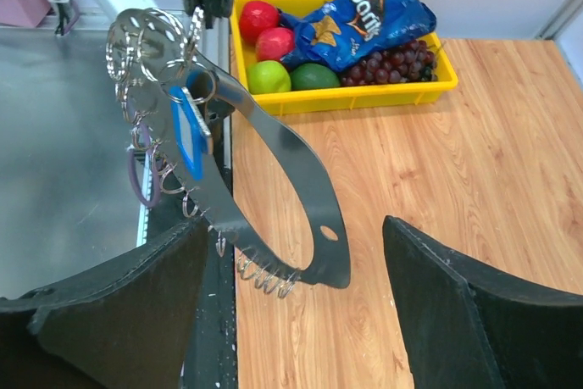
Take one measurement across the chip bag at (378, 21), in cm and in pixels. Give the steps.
True size ≈ 22.4 cm
Edge pixels: (295, 46), (427, 7)
Size in pixels = √((427 − 295)² + (46 − 7)²) = 138 px
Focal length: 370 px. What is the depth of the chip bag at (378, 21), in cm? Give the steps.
Depth = focal length × true size ÷ size in pixels = 370 × 22.4 ÷ 138 = 60.1 cm
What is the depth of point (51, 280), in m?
0.462
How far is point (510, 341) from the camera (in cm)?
6.0
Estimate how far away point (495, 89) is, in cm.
70.8
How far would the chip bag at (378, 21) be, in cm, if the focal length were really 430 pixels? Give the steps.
Depth = focal length × true size ÷ size in pixels = 430 × 22.4 ÷ 138 = 69.8 cm
